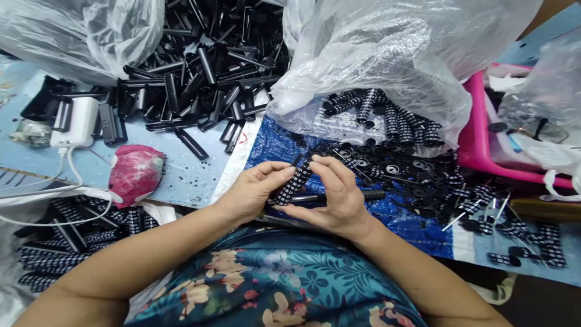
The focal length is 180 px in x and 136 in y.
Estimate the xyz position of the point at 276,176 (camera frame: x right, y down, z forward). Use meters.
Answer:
(-0.020, 0.023, 0.248)

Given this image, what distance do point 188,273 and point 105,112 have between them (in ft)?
1.446

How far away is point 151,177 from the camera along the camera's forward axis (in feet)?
0.983

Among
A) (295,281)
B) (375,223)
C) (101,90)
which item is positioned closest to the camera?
(295,281)

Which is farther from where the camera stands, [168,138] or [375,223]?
[168,138]

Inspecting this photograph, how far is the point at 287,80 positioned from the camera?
7.49 inches

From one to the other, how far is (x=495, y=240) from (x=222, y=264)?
0.498 meters

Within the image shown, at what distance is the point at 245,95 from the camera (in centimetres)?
39.2

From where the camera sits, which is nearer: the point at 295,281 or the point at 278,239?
the point at 295,281

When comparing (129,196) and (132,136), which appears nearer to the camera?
(129,196)

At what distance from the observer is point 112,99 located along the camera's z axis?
356 mm

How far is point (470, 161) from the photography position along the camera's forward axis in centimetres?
36.9

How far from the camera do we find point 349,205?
23.1 centimetres

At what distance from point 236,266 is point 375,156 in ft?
1.145

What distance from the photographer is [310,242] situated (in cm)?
32.3

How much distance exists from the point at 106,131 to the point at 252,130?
0.299 m

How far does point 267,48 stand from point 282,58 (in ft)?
0.170

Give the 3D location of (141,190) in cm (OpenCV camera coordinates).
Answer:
(-26.2, 6.2, 29.5)

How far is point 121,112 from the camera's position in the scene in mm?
339

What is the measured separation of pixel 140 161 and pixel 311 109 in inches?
14.41

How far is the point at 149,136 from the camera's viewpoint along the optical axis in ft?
1.162

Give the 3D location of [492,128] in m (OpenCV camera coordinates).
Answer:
(0.347, -0.082, 0.350)

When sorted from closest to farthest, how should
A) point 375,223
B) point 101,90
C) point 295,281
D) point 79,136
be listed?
1. point 295,281
2. point 375,223
3. point 79,136
4. point 101,90
